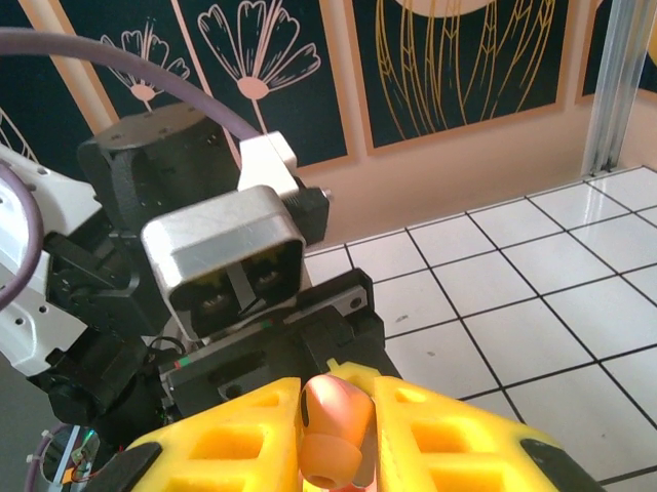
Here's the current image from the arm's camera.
Operator: Camera-wise, the spot at (394, 24) or the spot at (134, 165), which is closer?
Robot: spot at (134, 165)
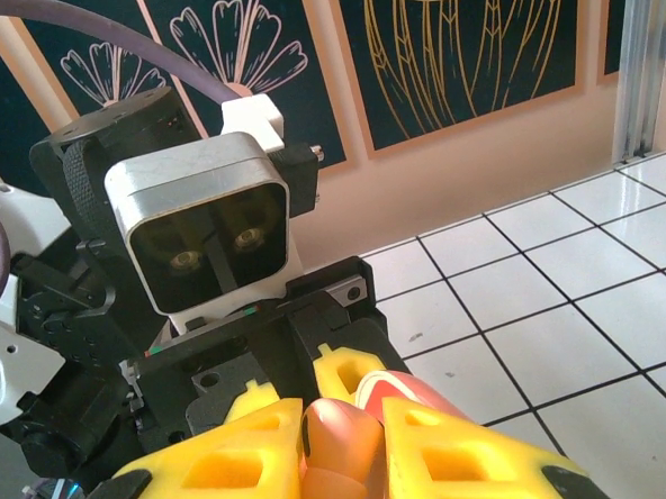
Operator: Camera-wise, the spot at (421, 41) or the spot at (665, 411), which is closer?
Robot: spot at (665, 411)
